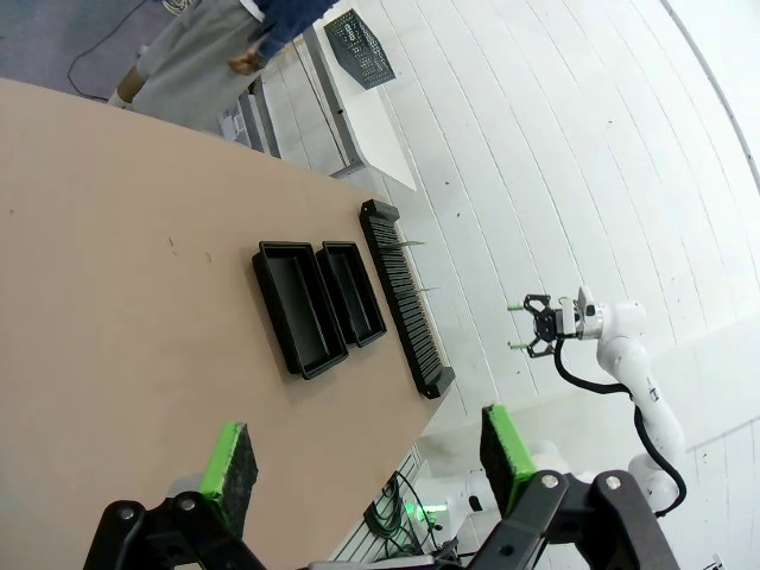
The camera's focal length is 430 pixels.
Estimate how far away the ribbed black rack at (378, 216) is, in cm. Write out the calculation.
Physical size ~ 47.6 cm
Edge pixels: (372, 201), (440, 395)
Size in the image = sqrt((440 - 372)**2 + (395 - 201)**2) = 206 px
Depth = focal length * physical size / size in the image = 430 * 47.6 / 206 = 99.4 cm
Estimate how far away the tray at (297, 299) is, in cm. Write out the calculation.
Physical size ~ 19.0 cm
Edge pixels: (277, 242), (322, 372)
Size in the image = sqrt((322 - 277)**2 + (372 - 242)**2) = 138 px
Depth = focal length * physical size / size in the image = 430 * 19.0 / 138 = 59.2 cm
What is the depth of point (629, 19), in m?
1.676
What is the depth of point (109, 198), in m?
0.365
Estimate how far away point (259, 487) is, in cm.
42.4
